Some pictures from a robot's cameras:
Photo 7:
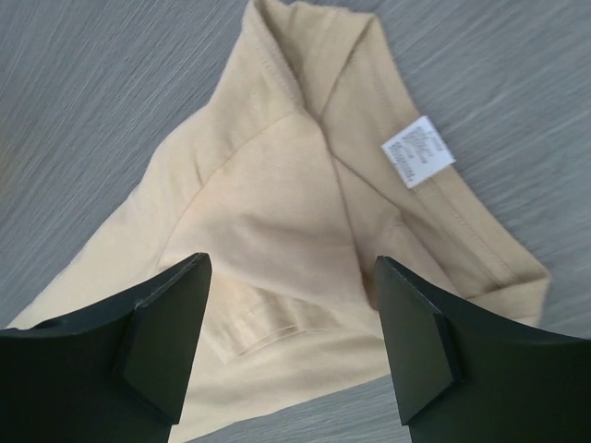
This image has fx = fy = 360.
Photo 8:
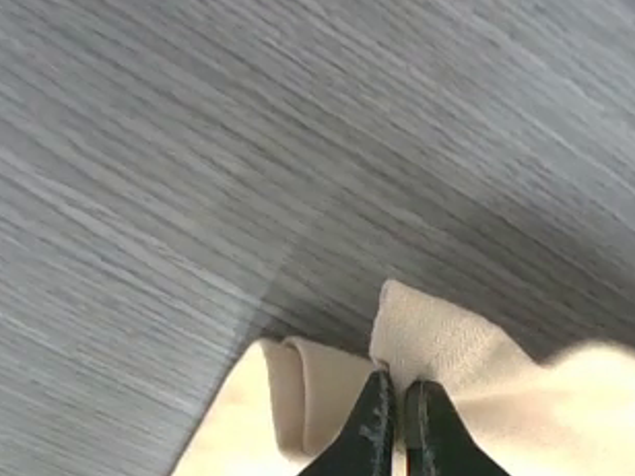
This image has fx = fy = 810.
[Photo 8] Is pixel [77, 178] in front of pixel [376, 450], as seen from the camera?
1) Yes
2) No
2) No
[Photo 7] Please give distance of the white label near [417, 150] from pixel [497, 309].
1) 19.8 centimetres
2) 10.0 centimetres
2) 10.0 centimetres
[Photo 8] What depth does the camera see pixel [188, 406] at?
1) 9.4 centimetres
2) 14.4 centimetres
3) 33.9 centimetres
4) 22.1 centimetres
4) 22.1 centimetres
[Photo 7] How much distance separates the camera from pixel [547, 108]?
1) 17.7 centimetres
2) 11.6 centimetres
1) 17.7 centimetres
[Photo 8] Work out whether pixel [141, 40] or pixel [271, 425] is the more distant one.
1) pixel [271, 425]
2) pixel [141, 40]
1) pixel [271, 425]
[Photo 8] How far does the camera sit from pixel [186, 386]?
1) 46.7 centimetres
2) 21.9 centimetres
2) 21.9 centimetres
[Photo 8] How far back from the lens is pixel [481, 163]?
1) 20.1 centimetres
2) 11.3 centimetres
1) 20.1 centimetres
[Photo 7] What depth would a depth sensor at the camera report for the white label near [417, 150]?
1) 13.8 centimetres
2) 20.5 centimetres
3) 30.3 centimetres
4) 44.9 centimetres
2) 20.5 centimetres
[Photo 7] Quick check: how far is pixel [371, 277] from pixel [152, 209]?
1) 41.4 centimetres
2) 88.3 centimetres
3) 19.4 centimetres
3) 19.4 centimetres
